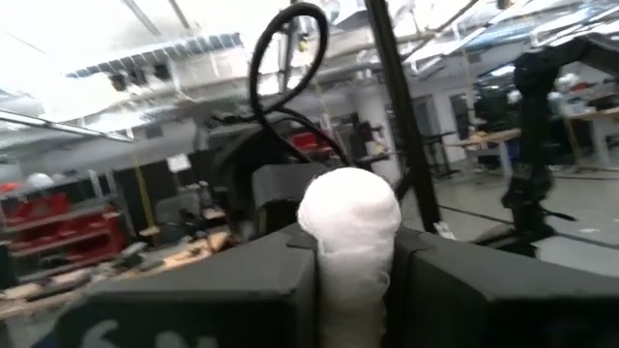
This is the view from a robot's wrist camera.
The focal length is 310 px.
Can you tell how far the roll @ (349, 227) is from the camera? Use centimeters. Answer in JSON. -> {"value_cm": 7.8}
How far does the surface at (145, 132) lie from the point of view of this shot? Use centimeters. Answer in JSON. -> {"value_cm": 453.9}
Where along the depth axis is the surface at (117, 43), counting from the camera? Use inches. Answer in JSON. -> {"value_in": 145.1}
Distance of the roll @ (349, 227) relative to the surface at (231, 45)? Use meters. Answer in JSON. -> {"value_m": 4.532}
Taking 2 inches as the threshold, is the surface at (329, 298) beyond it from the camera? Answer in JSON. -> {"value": true}
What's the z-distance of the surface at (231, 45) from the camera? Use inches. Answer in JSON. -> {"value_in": 162.3}
